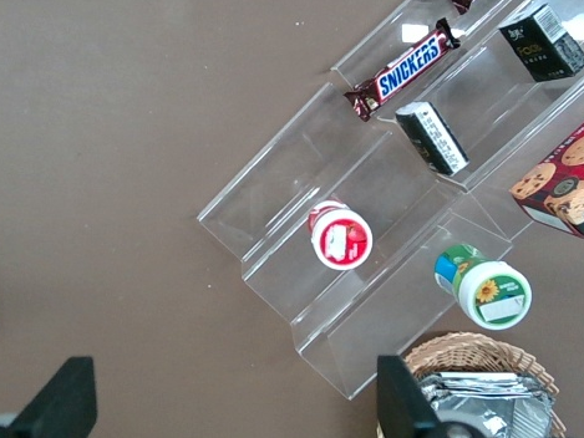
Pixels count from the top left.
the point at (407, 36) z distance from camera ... 577 mm
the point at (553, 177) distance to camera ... 405 mm
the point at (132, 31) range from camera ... 560 mm
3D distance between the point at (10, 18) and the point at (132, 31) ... 140 mm
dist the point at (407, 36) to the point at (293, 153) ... 192 mm
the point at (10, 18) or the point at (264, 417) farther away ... the point at (264, 417)
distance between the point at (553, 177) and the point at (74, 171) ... 507 mm
